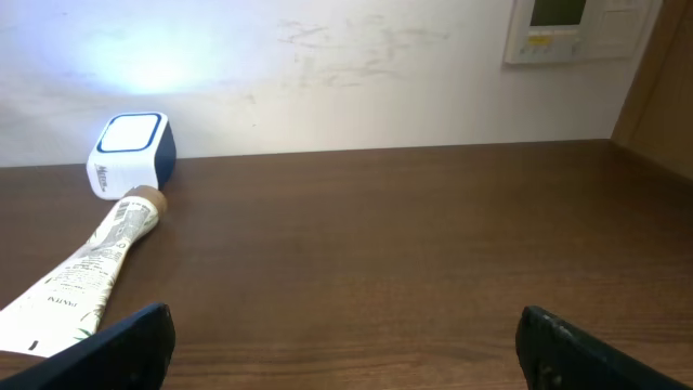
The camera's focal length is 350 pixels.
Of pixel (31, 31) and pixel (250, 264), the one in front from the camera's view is pixel (250, 264).
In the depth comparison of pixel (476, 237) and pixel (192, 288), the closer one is pixel (192, 288).
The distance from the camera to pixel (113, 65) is 53 cm.
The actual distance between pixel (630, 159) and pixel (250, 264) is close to 64 cm.
